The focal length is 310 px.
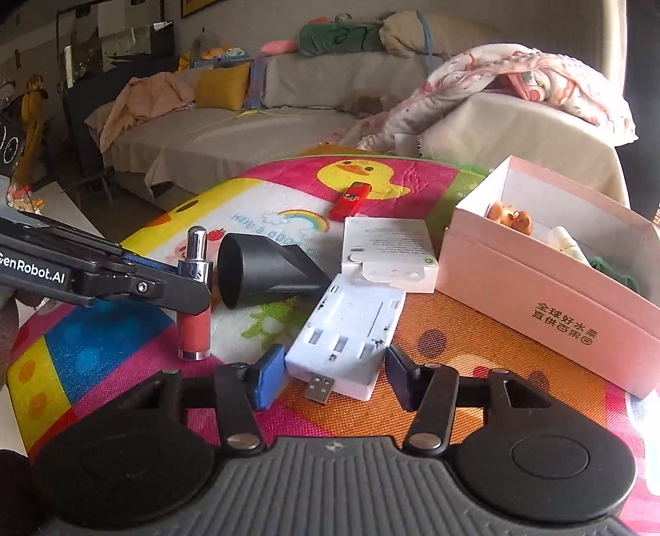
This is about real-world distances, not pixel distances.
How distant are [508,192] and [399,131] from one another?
286 millimetres

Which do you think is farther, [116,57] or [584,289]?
[116,57]

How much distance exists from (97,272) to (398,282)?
16.5 cm

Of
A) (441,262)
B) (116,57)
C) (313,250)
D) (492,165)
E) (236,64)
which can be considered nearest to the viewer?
(441,262)

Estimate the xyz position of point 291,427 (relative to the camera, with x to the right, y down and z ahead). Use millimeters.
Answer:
(-22, 77, 144)

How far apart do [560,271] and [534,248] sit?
0.022 m

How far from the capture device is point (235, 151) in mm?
797

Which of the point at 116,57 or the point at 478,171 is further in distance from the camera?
the point at 116,57

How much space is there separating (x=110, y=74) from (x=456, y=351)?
2.643m

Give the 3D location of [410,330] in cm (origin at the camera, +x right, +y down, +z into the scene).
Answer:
(5.0, 3.4, 19.3)

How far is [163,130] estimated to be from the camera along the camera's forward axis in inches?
45.65

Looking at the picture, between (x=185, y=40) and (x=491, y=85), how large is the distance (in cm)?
248.9

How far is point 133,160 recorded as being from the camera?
121.9 centimetres

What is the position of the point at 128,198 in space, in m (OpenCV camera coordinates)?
(-1.233, -0.474, 1.504)

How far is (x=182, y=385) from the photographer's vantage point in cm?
8.0

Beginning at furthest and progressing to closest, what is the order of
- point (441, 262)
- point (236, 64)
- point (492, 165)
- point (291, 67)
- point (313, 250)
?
point (236, 64) > point (291, 67) > point (492, 165) > point (313, 250) > point (441, 262)

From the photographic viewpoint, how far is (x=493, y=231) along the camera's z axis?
0.168m

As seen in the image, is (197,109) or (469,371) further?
(197,109)

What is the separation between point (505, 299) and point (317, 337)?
12.6cm

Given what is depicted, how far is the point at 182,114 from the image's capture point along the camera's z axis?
54.27 inches

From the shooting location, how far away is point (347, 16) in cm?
99.5

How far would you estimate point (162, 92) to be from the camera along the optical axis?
1525mm

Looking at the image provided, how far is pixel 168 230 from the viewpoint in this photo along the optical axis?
0.936 feet
